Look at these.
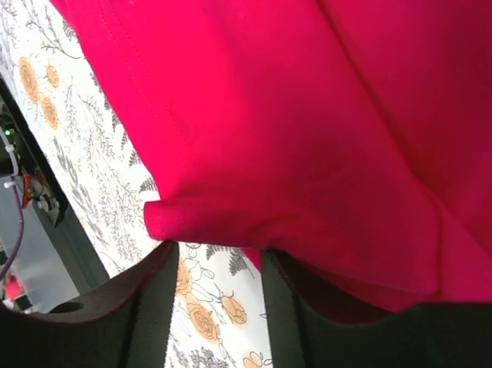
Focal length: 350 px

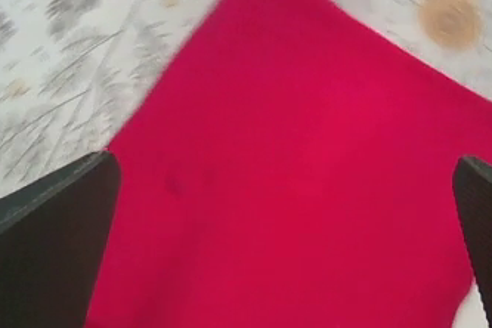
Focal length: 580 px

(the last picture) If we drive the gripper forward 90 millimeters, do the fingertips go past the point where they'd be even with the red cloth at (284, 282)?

Yes

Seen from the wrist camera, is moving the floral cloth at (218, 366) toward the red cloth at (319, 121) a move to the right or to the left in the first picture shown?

Right

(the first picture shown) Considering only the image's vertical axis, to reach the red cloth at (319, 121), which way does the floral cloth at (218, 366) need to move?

Up

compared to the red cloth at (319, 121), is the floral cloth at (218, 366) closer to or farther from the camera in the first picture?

Farther

